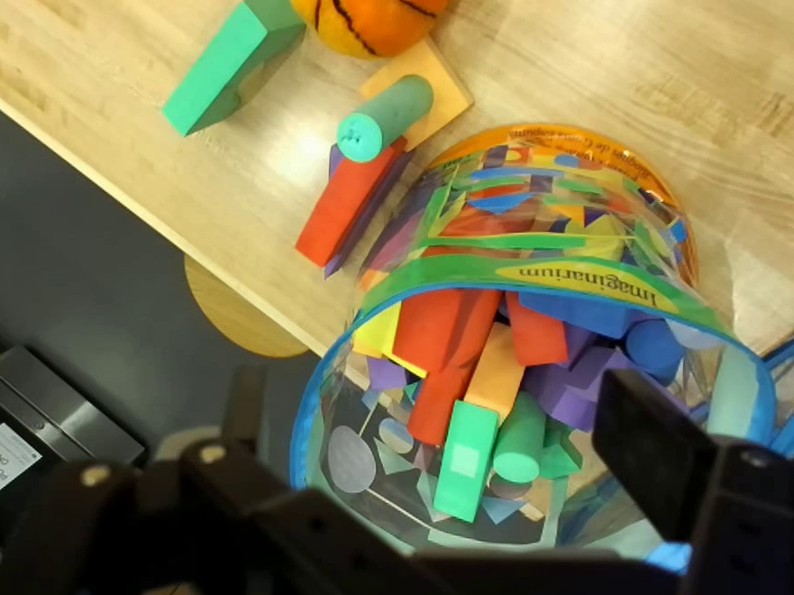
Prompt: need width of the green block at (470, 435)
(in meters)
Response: 0.039 m

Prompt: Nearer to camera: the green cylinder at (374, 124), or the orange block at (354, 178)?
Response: the green cylinder

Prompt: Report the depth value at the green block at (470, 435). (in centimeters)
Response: 55.9 cm

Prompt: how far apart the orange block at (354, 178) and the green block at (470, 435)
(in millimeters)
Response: 248 mm

